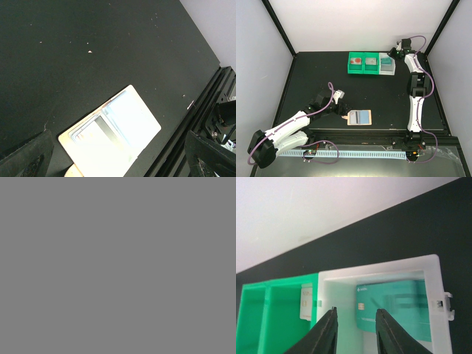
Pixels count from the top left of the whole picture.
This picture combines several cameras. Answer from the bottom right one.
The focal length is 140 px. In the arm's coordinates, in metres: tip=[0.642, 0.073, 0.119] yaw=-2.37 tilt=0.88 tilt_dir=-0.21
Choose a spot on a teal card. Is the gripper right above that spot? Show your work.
Teal card: at (398, 308)
Spot straight below the gripper: (398, 310)
Offset right in the image ~ 0.001 m
Offset up in the image ~ 0.003 m
Image right, in the arm's axes = (cos(yaw), sin(yaw)) = (cos(-2.37), sin(-2.37)) = (-0.717, -0.697)
Image up, in the arm's axes = (-sin(yaw), cos(yaw)) = (0.697, -0.717)
Move = offset right * image right + offset up * image up = 0.001 * (-0.717, -0.697) + 0.003 * (0.697, -0.717) = (0.001, -0.003) m
New position = tip + move = (0.642, 0.073) + (0.001, -0.003) = (0.643, 0.070) m
Distance to move = sqrt(0.001**2 + (-0.003)**2) = 0.003 m
Lined up (within 0.02 m)? 0.003 < 0.02, so yes
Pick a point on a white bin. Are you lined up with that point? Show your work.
White bin: at (375, 269)
Spot straight below the gripper: (398, 310)
Offset right in the image ~ 0.002 m
Offset up in the image ~ 0.037 m
Image right, in the arm's axes = (cos(yaw), sin(yaw)) = (cos(-2.37), sin(-2.37)) = (-0.717, -0.697)
Image up, in the arm's axes = (-sin(yaw), cos(yaw)) = (0.697, -0.717)
Move = offset right * image right + offset up * image up = 0.002 * (-0.717, -0.697) + 0.037 * (0.697, -0.717) = (0.024, -0.028) m
New position = tip + move = (0.642, 0.073) + (0.024, -0.028) = (0.666, 0.045) m
Distance to move = sqrt(0.024**2 + (-0.028)**2) = 0.037 m
Lined up (within 0.02 m)? 0.037 >= 0.02, so no
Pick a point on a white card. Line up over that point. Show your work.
White card: at (306, 300)
Spot straight below the gripper: (398, 310)
Offset right in the image ~ -0.159 m
Offset up in the image ~ 0.011 m
Image right, in the arm's axes = (cos(yaw), sin(yaw)) = (cos(-2.37), sin(-2.37)) = (-0.717, -0.697)
Image up, in the arm's axes = (-sin(yaw), cos(yaw)) = (0.697, -0.717)
Move = offset right * image right + offset up * image up = -0.159 * (-0.717, -0.697) + 0.011 * (0.697, -0.717) = (0.122, 0.103) m
New position = tip + move = (0.642, 0.073) + (0.122, 0.103) = (0.764, 0.176) m
Distance to move = sqrt(0.122**2 + 0.103**2) = 0.160 m
Lined up to begin with (within 0.02 m)? 0.160 >= 0.02, so no
